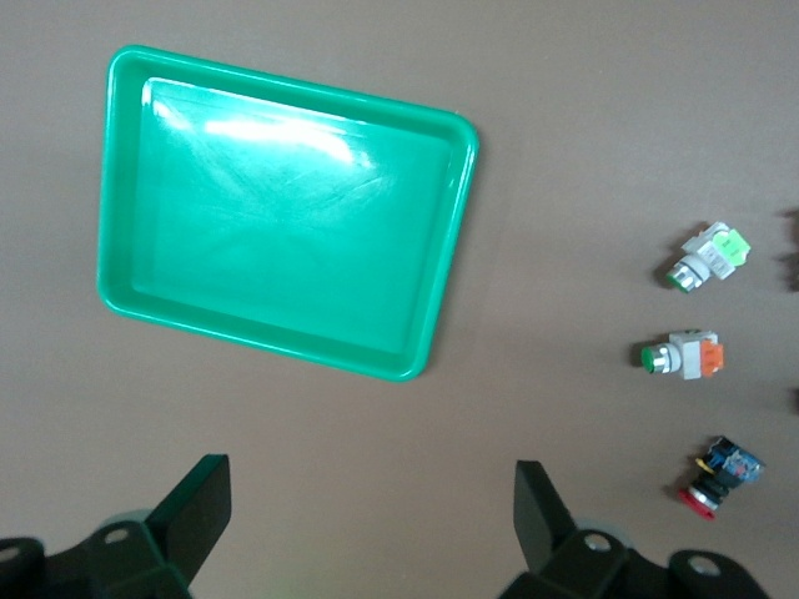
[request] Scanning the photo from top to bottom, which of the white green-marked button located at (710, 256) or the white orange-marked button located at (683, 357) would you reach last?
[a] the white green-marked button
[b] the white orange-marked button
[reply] b
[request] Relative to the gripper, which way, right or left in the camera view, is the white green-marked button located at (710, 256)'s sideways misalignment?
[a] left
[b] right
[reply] b
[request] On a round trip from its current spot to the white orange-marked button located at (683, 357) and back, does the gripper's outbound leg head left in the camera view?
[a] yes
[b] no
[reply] b
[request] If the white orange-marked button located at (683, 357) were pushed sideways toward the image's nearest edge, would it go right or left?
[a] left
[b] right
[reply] b
